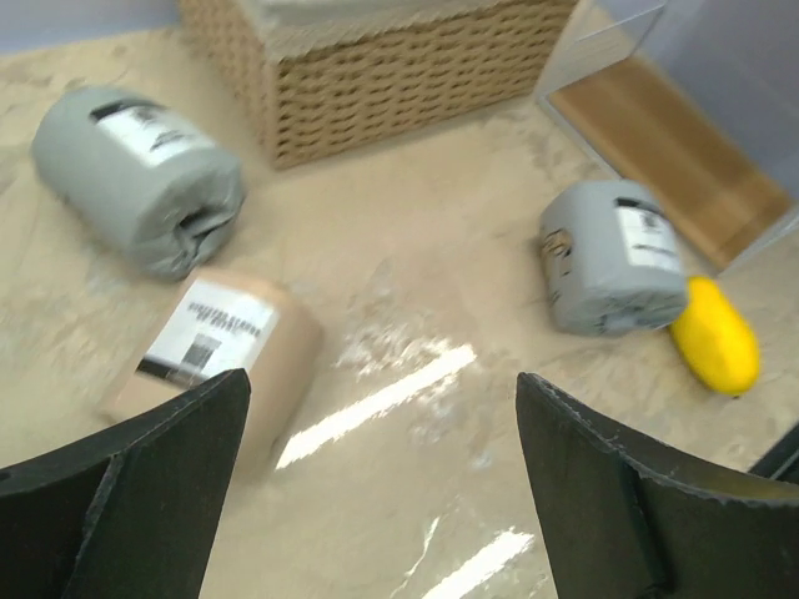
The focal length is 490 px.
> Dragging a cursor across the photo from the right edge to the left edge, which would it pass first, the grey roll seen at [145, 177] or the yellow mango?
The yellow mango
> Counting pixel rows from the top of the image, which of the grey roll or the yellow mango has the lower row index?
The grey roll
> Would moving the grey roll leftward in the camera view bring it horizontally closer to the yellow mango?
No
